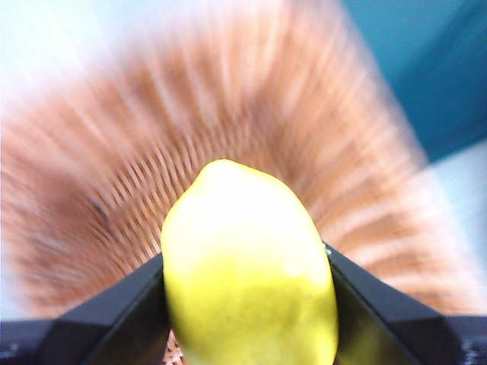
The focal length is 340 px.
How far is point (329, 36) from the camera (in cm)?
18.7
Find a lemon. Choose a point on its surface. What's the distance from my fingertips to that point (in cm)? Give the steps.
Where the fingertips would meet: at (249, 252), depth ≈ 13.3 cm
Lemon: at (249, 281), depth ≈ 8.8 cm
Ahead = object depth - fingertip depth = 8.8 - 13.3 = -4.5 cm
Right of the fingertips ≈ 0.0 cm
Down from the fingertips ≈ -0.2 cm
Total distance = sqrt(ahead^2 + right^2 + down^2) = sqrt((-4.5)^2 + 0.0^2 + (-0.2)^2) = 4.5 cm
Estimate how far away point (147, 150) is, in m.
0.233
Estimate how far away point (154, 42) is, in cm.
18.0
